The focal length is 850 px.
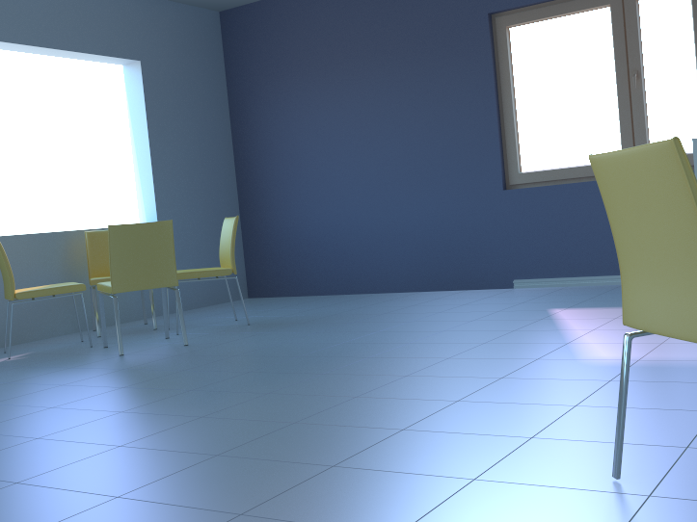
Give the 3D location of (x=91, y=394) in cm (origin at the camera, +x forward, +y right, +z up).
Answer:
(351, -105, -54)

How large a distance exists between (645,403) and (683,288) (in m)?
1.03

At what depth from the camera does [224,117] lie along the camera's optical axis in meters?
7.40

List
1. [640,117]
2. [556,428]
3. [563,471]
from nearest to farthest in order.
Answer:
1. [563,471]
2. [556,428]
3. [640,117]

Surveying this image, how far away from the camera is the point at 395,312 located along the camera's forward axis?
211 inches

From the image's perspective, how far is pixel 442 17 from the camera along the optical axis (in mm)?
6256

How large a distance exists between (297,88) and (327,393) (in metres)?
4.42

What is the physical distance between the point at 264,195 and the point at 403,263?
146 centimetres

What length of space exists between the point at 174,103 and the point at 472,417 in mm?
5057

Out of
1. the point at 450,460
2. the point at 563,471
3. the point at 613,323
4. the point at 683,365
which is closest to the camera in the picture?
the point at 563,471

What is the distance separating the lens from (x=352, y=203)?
6.84 meters

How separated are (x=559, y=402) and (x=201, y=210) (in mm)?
4965

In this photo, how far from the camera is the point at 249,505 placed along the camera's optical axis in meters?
1.91

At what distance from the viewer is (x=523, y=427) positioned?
233 cm

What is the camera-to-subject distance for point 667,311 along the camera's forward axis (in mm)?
1591

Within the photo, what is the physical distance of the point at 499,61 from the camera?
6089mm

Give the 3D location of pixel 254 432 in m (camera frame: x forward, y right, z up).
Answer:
(2.57, -0.28, -0.52)

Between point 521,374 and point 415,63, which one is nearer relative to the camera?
point 521,374

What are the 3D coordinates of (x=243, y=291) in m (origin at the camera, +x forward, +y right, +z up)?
(7.49, -0.92, -0.27)

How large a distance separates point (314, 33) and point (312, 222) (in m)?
1.53

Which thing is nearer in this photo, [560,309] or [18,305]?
[560,309]

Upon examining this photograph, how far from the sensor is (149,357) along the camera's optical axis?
440 cm

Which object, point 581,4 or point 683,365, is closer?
point 683,365
